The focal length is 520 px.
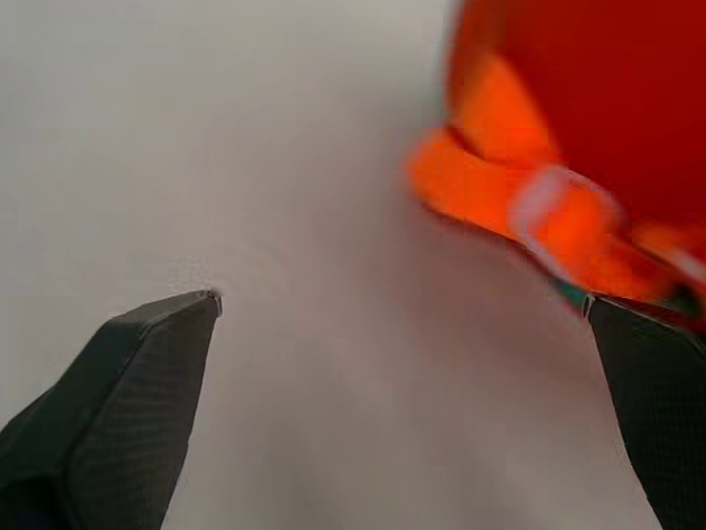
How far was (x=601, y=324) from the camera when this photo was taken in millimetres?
95

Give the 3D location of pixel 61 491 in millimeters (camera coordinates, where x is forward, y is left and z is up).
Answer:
(55, 31, -24)

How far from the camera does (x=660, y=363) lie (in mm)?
74

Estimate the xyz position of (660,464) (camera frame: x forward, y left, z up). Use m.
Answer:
(0.073, -0.045, -0.029)

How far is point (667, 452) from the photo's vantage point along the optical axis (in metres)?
0.072

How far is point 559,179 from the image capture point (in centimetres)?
16.2

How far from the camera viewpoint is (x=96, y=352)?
68 millimetres

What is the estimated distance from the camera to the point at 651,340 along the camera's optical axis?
77 millimetres

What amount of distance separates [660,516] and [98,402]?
0.078 meters

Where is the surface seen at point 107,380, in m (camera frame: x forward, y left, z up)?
(0.063, 0.030, -0.014)

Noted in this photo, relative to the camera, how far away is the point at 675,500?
70 millimetres

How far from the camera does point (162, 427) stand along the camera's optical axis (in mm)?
75

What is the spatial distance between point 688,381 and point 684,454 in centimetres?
1.0

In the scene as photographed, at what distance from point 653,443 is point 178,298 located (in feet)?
0.268

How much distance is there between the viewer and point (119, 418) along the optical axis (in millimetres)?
63
